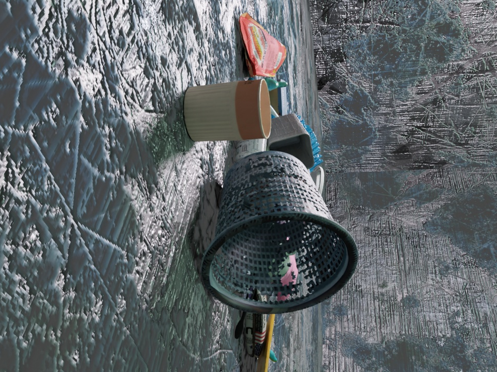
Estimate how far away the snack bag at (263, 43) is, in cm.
104.4
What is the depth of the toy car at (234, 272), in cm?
85.5
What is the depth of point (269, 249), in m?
0.888
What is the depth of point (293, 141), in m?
0.989
